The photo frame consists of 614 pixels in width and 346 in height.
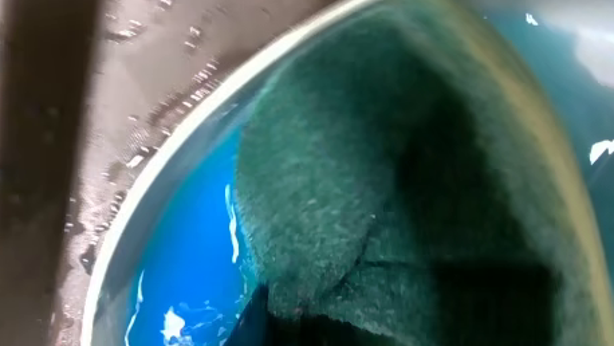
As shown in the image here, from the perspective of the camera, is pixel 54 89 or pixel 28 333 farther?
pixel 28 333

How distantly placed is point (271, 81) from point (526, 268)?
6.4 centimetres

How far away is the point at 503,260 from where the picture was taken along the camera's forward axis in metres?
0.089

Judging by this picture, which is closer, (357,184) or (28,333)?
(357,184)

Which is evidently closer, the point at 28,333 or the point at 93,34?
the point at 93,34

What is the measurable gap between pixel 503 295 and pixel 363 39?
5.9 cm

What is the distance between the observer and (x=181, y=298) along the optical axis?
0.104 m

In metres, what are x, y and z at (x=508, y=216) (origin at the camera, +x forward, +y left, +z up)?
(0.087, -0.040, -0.009)

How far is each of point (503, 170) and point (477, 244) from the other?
0.016 m

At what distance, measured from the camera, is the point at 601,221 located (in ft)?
0.337

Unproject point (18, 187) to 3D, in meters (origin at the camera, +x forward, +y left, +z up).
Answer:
(0.097, 0.065, -0.003)

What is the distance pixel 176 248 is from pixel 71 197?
27 millimetres

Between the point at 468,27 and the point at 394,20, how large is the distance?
0.014m

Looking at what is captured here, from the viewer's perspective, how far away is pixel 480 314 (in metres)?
0.090

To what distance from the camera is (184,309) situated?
105 mm

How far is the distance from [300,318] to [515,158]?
0.051 m

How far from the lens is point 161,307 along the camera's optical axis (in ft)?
0.344

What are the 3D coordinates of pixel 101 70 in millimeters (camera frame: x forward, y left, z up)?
(87, 42, 21)

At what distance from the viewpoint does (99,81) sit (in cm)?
8.8

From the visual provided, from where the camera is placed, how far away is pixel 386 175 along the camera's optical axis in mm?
85

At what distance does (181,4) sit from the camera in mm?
83
